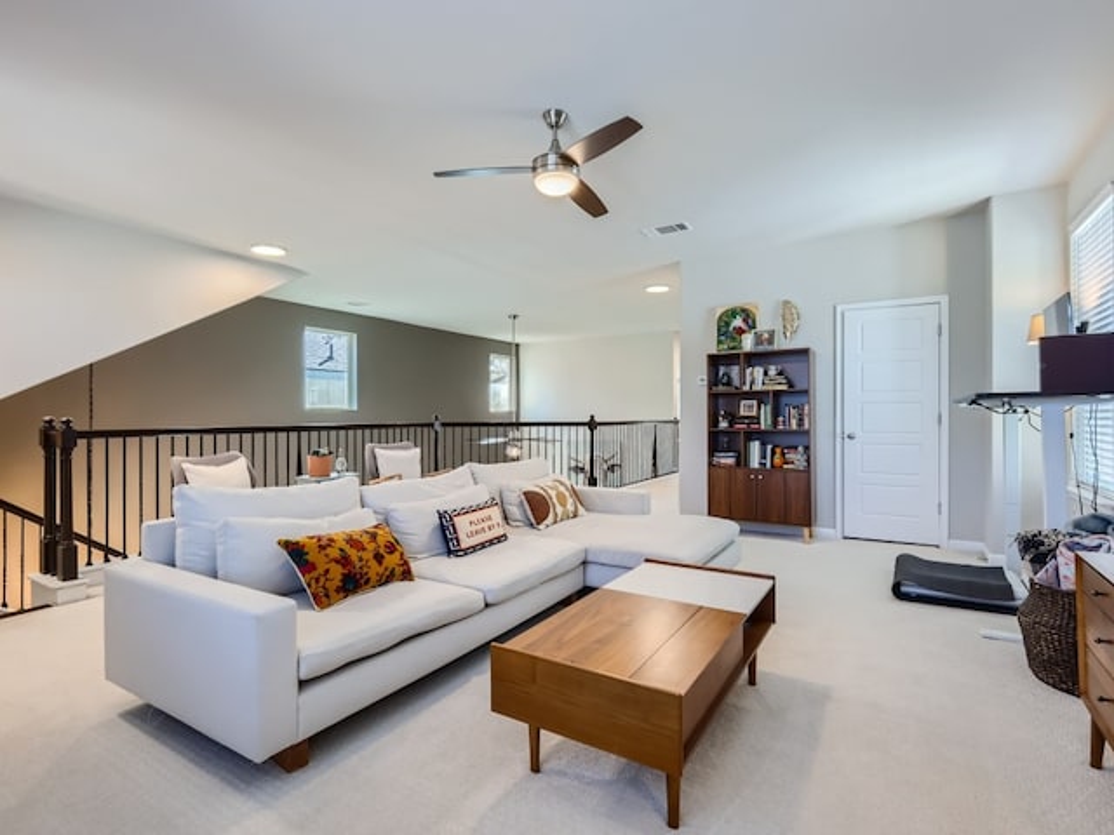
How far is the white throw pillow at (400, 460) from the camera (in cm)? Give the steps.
Opposite edges: (375, 461), (421, 461)
Actual size ~ 35.1 cm
Size in pixels = 421 - 375 = 46 px
Focal length ~ 570 px
Distance = focal length * actual size / size in pixels = 570 * 35.1 / 46 = 434.9 cm
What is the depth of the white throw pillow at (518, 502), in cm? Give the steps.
Opposite edges: (519, 481), (519, 526)
Actual size ~ 29.7 cm
Size in pixels = 526 - 481 = 45 px
Distance = focal length * actual size / size in pixels = 570 * 29.7 / 45 = 376.2 cm
